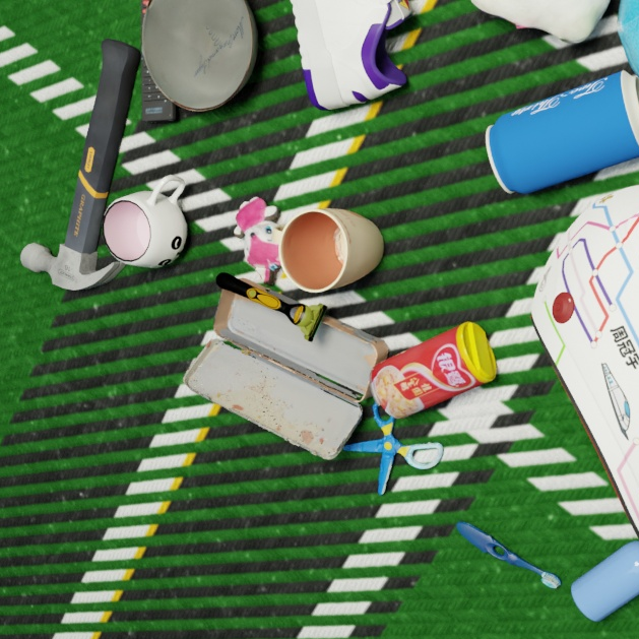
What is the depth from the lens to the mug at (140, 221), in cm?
109.3
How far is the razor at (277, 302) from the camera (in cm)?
104.7
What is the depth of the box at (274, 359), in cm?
106.8
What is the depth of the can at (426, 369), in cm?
99.1
